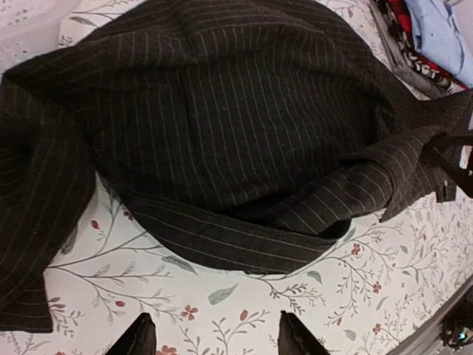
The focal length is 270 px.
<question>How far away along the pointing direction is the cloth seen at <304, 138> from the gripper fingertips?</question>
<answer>roughly 210 millimetres</answer>
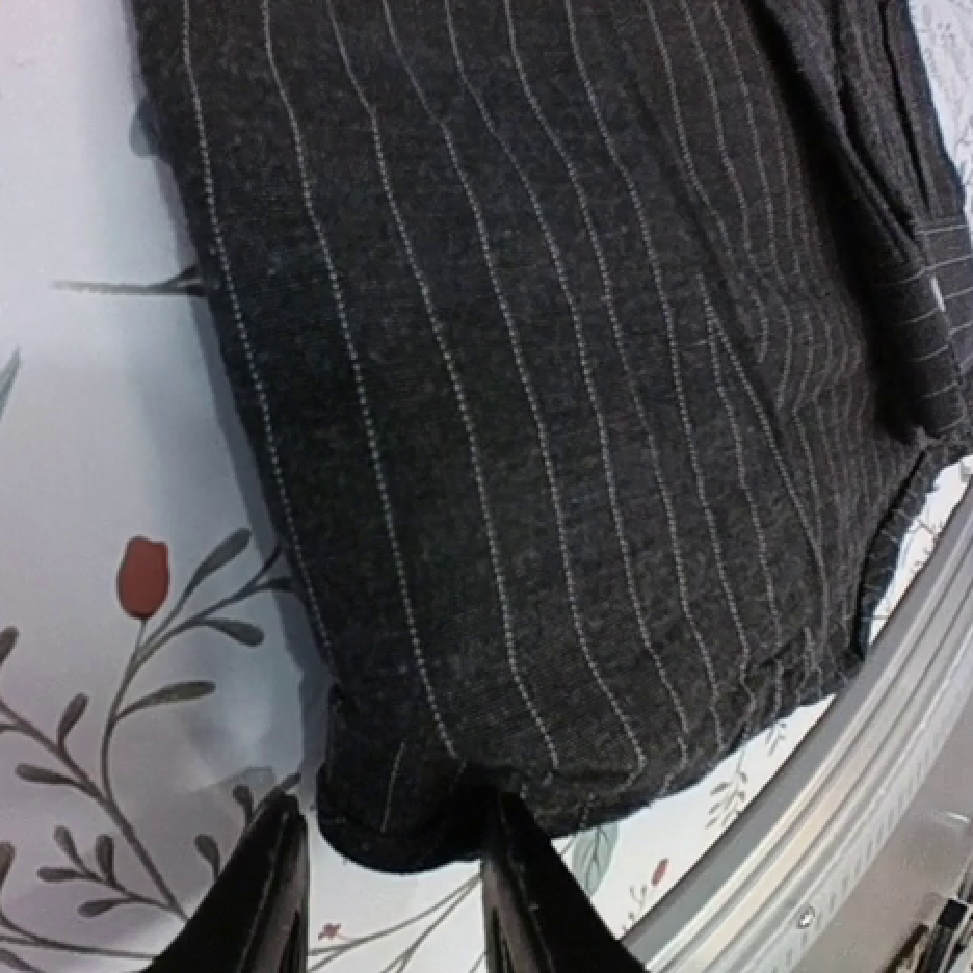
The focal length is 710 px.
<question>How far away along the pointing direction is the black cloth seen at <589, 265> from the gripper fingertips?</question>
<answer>roughly 48 millimetres</answer>
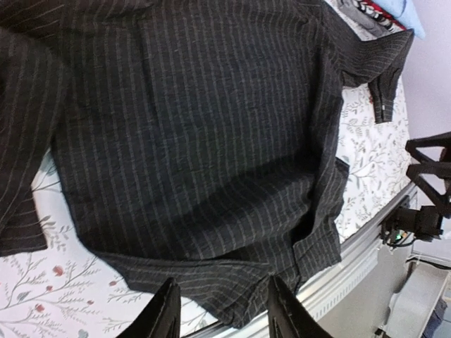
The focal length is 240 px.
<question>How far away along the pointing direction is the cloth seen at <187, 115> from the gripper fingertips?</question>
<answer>roughly 178 millimetres</answer>
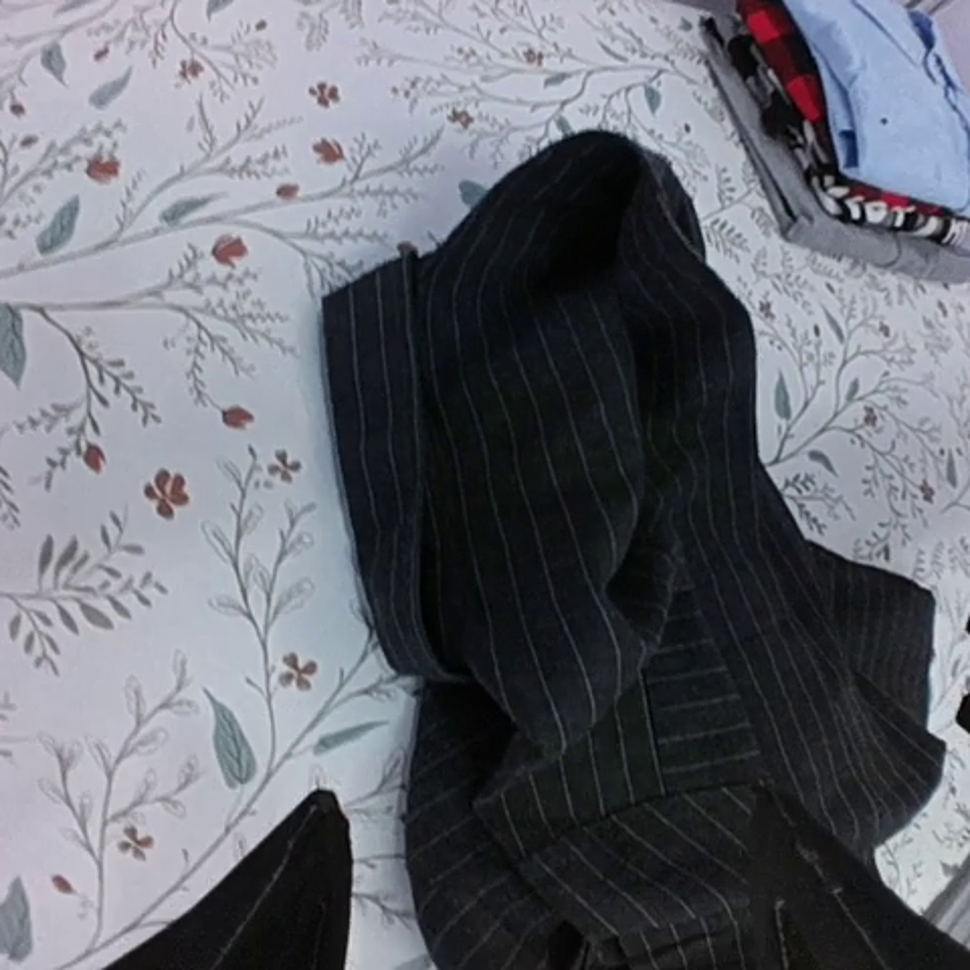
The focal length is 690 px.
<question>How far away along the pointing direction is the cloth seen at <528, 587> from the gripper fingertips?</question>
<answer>roughly 108 millimetres</answer>
